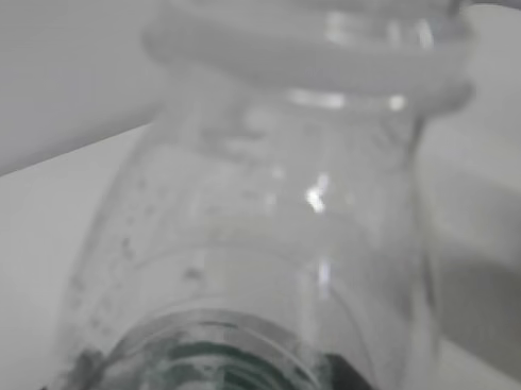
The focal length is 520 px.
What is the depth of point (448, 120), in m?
0.447
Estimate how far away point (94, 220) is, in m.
0.335
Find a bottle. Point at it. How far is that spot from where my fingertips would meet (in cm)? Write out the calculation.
Where the fingertips would meet: at (214, 375), depth ≈ 12.0 cm
Bottle: at (271, 185), depth ≈ 36.9 cm
Forward = object depth - fingertip depth = 36.9 - 12.0 = 24.9 cm
Right of the fingertips ≈ 4.5 cm
Down from the fingertips ≈ -6.9 cm
Straight-line distance = √(forward² + right² + down²) = √(24.9² + 4.5² + (-6.9)²) = 26.2 cm
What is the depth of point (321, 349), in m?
0.246
